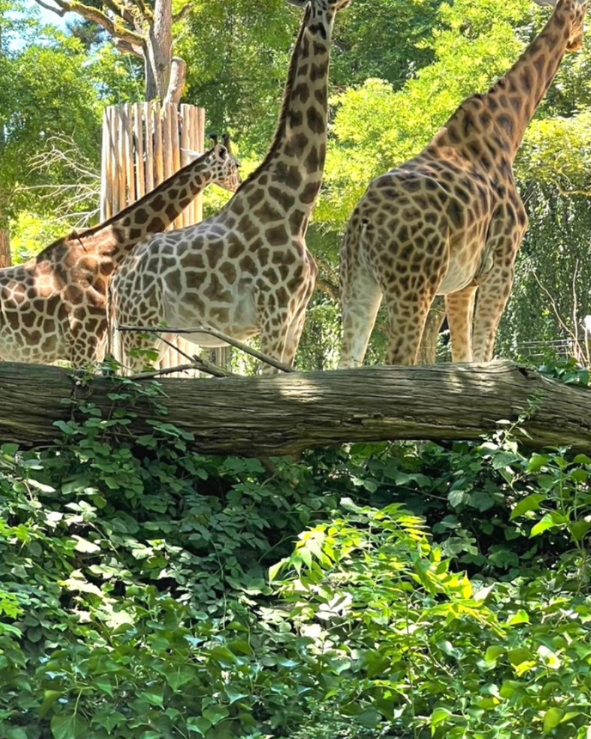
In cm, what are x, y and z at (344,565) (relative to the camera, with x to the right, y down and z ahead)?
(17, 71, 522)

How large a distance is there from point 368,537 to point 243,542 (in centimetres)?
95

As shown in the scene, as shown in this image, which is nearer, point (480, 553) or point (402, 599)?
point (402, 599)

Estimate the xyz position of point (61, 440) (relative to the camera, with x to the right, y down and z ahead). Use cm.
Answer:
(-100, 30, 614)

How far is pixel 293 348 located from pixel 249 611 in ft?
8.42

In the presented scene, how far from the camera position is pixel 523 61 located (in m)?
8.85

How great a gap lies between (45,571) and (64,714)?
128cm

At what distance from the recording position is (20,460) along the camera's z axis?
19.4 ft

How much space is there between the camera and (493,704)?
12.4 ft

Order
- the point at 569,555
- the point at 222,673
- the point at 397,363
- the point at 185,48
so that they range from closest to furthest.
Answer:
the point at 222,673
the point at 569,555
the point at 397,363
the point at 185,48

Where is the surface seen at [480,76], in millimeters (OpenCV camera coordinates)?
(2437, -3857, 19089)

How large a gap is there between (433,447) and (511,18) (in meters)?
14.7

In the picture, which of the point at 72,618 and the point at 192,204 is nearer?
the point at 72,618

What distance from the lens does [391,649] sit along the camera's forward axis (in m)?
4.35

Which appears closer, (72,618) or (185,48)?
(72,618)

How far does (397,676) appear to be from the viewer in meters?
4.30

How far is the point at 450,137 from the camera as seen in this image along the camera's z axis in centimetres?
853

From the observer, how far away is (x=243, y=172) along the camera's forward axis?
2210 centimetres

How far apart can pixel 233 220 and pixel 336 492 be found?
192 cm

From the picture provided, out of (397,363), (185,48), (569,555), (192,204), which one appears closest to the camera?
(569,555)

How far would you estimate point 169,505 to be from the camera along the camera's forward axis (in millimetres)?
6115

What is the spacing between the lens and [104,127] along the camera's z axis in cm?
1241

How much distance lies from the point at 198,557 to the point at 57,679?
1.72 metres
